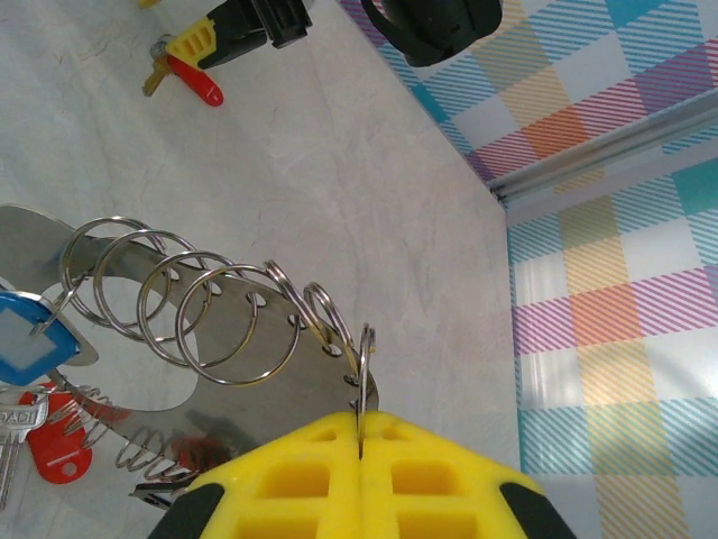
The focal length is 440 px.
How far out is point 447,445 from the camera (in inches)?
2.94

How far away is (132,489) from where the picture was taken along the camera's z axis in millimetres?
232

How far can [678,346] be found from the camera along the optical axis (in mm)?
565

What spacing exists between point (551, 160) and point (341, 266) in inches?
22.92

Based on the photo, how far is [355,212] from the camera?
451 mm

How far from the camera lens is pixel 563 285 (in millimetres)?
710

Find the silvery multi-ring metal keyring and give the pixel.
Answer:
(269, 387)

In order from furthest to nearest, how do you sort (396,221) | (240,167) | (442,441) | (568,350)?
(568,350) → (396,221) → (240,167) → (442,441)

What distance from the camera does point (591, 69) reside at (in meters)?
0.657

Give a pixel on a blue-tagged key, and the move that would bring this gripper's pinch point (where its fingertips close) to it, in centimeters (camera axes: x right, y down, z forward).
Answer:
(28, 343), offset (-10.0, -1.3, 3.9)

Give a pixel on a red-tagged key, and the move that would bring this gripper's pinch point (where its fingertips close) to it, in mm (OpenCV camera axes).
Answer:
(51,451), offset (-143, 49, 111)

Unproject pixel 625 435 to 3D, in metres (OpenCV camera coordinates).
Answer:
(0.345, 0.208, 0.554)

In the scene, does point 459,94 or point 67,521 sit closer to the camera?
point 67,521

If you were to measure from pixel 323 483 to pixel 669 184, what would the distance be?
800 millimetres

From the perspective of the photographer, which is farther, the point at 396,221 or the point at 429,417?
the point at 396,221

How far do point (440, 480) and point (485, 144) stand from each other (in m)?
0.814

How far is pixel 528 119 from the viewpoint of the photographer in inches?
29.39

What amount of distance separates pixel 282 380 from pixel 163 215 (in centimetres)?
20.9

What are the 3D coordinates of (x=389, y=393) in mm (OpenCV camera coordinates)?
(34, 115, 415)

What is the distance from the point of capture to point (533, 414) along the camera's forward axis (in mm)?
641
